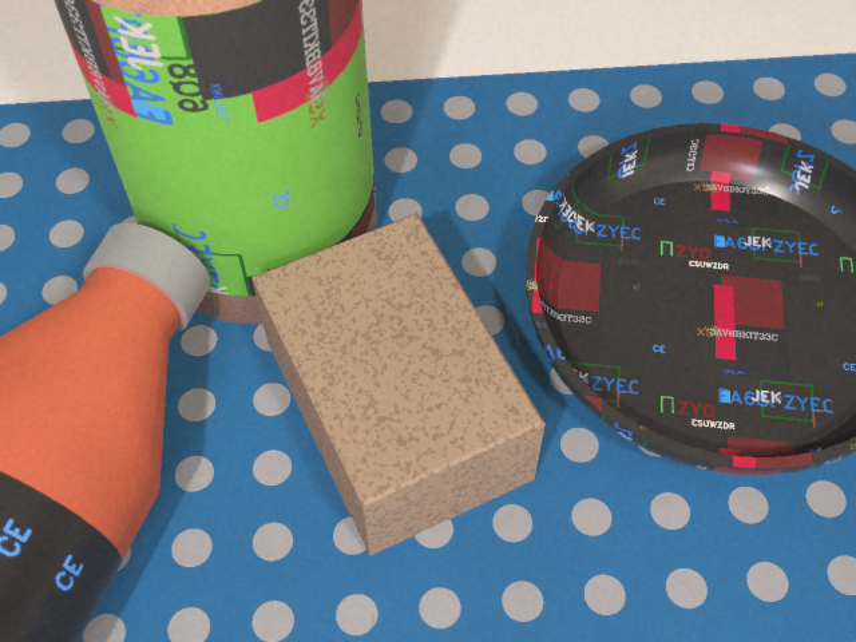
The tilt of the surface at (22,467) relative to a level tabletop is 23°.
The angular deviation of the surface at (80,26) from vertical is 0°.
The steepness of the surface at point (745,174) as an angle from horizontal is 47°.
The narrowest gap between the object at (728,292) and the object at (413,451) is 0.6 inches.
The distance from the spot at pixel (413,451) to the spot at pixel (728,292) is 4.5 inches.
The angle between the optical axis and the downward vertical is 32°.
